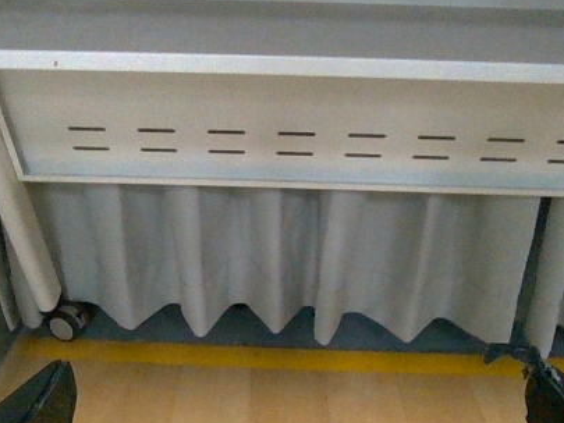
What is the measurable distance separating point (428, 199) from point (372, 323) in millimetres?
256

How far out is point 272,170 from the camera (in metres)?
0.752

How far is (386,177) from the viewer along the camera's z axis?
758mm

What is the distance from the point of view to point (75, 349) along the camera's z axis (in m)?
0.868

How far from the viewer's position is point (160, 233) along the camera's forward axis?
2.888ft

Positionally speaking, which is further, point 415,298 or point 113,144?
point 415,298

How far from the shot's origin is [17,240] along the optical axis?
761 millimetres

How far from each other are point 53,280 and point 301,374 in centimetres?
41.6

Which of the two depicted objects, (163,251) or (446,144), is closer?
(446,144)

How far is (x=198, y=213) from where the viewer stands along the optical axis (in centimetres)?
81.8

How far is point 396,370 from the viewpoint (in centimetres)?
87.8

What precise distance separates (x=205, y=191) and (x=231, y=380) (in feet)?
0.967

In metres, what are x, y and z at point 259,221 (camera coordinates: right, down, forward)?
(-0.034, 0.016, 0.835)

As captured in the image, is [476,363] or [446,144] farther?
[476,363]

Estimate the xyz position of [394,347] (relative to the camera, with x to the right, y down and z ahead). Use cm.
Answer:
(18.4, 22.4, 91.7)

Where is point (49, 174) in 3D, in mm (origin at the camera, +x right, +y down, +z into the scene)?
(-318, -51, 741)

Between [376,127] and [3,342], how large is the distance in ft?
2.110

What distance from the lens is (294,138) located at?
2.379 ft

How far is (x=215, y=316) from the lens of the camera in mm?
917

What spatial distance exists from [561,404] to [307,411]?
2.500ft

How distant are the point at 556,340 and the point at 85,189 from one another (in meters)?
0.769
